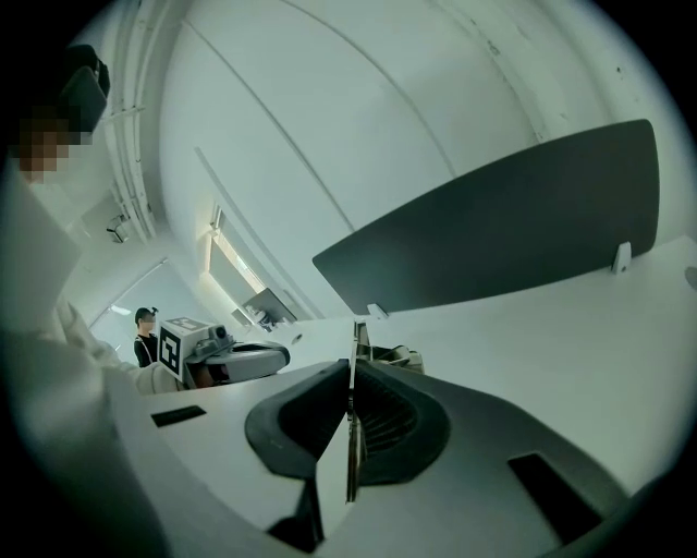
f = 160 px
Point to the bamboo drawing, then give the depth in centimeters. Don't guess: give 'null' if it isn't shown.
null
Can you tell how far pixel <396, 328> is from the camera?
It's about 41.9 centimetres away.
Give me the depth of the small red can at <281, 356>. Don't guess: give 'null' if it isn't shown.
null
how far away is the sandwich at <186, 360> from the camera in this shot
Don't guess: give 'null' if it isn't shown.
null
